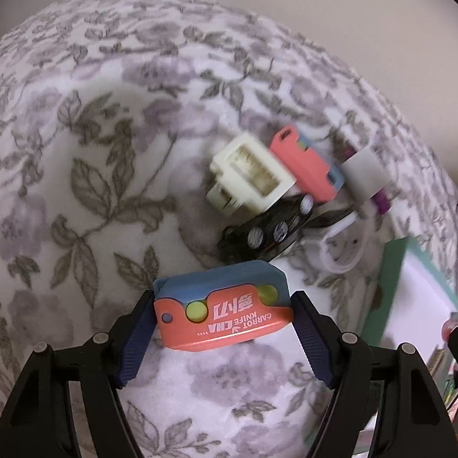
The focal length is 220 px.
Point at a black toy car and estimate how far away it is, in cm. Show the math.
Location: (270, 231)
Edge pixels: (260, 214), (280, 253)
Span in pixels = √((280 − 260)² + (253 − 214)²) = 44 px
Actual span ≈ 2.7 cm
Distance from the camera = focal length × actual span ÷ span in pixels = 220 × 2.7 ÷ 44 = 13.5 cm
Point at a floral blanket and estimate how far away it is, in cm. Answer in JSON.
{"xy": [78, 140], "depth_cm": 14.2}
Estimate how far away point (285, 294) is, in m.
0.111
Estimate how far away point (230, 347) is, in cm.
14.1
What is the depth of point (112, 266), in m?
0.134
